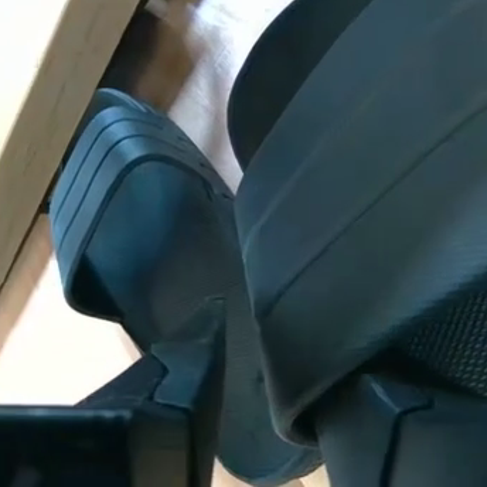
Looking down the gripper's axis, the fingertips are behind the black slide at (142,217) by 12.4 centimeters.
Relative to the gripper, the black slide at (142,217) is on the left.
